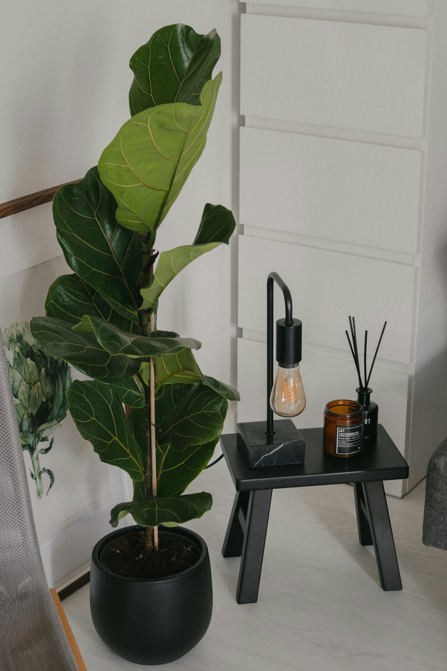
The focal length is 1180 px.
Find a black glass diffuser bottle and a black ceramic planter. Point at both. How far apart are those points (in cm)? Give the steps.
Black glass diffuser bottle: pixel (364, 386), depth ≈ 238.7 cm
Black ceramic planter: pixel (151, 606), depth ≈ 195.7 cm
Gap across the image ≈ 53.0 cm
Depth gap = 238.7 - 195.7 = 43.0 cm
Distance = √(gap across the image² + depth gap²) = √(53.0² + 43.0²) = 68.2 cm
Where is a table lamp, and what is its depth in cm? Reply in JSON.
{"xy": [279, 393], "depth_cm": 207.9}
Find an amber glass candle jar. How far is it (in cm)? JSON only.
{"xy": [343, 428], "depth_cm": 214.0}
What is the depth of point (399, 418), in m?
2.411
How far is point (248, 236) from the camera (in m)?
2.508
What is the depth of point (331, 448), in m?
2.168
